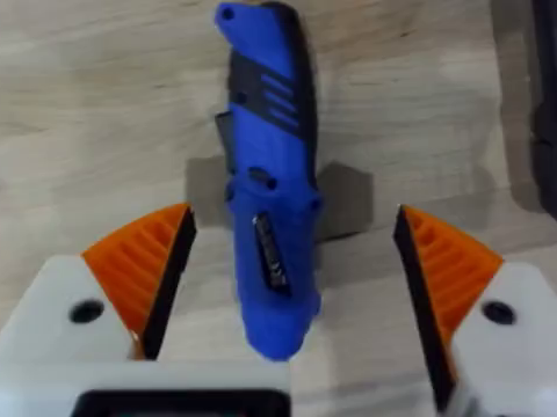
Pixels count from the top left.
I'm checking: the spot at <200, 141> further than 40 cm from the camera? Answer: No.
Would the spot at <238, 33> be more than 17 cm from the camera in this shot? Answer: Yes.
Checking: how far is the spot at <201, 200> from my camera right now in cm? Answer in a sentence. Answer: The spot at <201, 200> lies at roughly 27.7 cm from the camera.
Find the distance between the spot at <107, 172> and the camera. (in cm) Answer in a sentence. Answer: From the lens, the spot at <107, 172> is about 27.5 cm away.
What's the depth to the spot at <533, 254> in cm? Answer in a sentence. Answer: The distance between the lens and the spot at <533, 254> is 28.2 cm.
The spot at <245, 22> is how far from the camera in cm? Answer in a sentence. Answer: Relative to the camera, the spot at <245, 22> sits at a depth of 21.6 cm.
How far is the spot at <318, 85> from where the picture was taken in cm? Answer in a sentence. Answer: The distance between the lens and the spot at <318, 85> is 26.1 cm.
